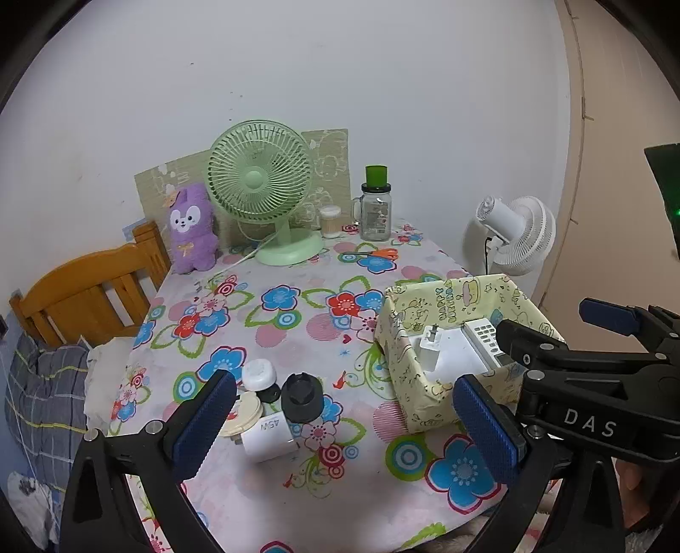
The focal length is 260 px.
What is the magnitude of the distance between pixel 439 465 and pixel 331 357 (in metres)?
0.21

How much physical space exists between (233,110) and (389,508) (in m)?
0.80

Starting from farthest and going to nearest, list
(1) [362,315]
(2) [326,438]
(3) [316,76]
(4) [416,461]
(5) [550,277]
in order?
(5) [550,277], (3) [316,76], (1) [362,315], (2) [326,438], (4) [416,461]

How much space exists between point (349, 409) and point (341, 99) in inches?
27.11

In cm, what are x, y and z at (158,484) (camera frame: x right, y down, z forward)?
(-4.7, 4.8, 4.1)

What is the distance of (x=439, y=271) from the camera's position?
1.724 feet

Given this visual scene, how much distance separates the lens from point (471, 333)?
34.4cm

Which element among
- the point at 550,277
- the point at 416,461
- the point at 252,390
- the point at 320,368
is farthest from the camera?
the point at 550,277

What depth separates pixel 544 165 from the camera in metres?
0.77

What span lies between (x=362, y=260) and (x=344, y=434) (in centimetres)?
38.5

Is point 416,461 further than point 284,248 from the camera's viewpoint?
No

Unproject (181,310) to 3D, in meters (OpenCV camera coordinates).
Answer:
(-0.335, 0.028, 0.468)

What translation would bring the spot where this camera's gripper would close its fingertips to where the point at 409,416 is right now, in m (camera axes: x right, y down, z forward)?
(0.068, 0.087, 0.113)

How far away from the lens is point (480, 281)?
0.33m

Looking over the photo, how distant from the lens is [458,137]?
659 mm

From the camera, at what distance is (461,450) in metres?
0.24

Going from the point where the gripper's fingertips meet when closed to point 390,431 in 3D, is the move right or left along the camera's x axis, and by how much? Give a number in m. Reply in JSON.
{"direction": "right", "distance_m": 0.054}

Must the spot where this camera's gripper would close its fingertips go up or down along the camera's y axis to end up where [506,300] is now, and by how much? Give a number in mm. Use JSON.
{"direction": "up", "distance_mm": 30}

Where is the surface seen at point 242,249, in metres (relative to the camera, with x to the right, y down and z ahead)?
(-0.271, -0.129, 0.664)

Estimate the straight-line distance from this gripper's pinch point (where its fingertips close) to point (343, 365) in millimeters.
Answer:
228

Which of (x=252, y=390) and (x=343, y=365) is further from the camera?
(x=343, y=365)

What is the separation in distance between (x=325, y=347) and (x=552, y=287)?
129.5 centimetres

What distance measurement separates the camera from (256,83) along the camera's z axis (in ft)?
1.49

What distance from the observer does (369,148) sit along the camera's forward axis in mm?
635

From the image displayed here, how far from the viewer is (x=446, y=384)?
0.667ft

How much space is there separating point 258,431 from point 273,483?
0.204 ft

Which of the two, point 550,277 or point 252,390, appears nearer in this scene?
point 252,390
